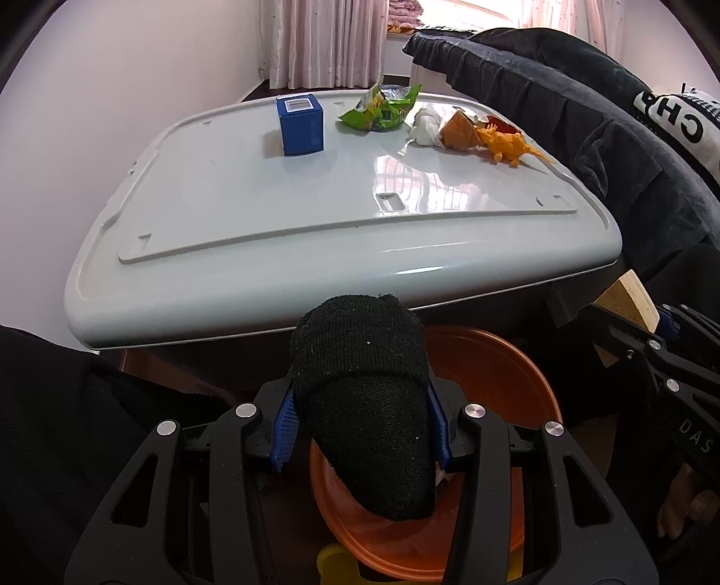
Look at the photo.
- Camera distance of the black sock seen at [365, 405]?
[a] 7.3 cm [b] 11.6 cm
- [a] 7.3 cm
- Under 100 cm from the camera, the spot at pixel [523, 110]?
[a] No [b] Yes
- [b] Yes
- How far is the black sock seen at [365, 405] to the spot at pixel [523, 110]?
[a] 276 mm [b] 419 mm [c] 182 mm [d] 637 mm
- [d] 637 mm
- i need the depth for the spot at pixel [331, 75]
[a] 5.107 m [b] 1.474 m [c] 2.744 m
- [b] 1.474 m
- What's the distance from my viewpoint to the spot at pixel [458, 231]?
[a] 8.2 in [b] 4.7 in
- [a] 8.2 in
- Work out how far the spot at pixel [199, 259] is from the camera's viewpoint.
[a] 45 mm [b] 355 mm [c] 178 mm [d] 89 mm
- [c] 178 mm
